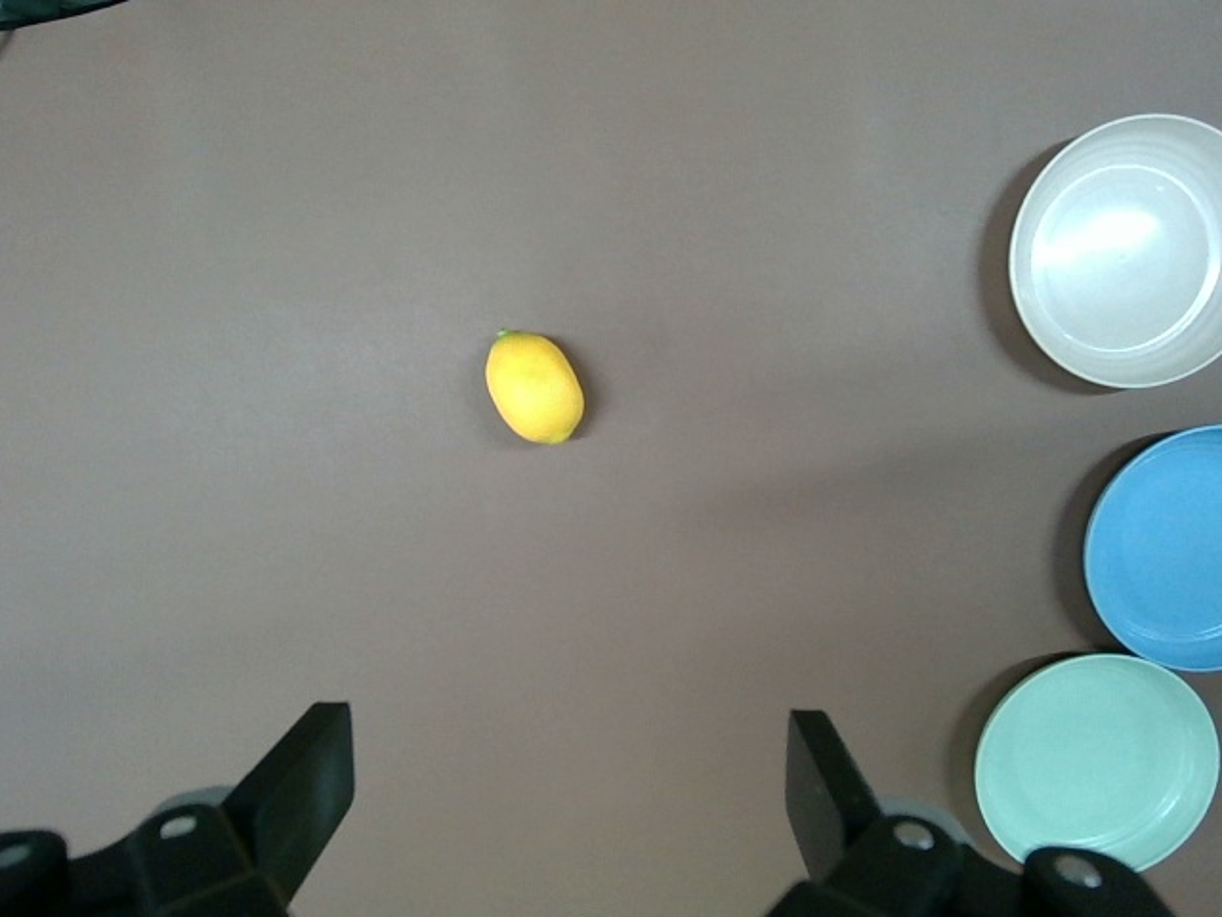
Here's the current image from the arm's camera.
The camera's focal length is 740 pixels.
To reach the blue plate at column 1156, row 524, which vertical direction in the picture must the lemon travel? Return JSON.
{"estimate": "down"}
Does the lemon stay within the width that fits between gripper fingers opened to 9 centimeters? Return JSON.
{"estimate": true}
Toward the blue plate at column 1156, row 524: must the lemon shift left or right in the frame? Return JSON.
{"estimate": "right"}
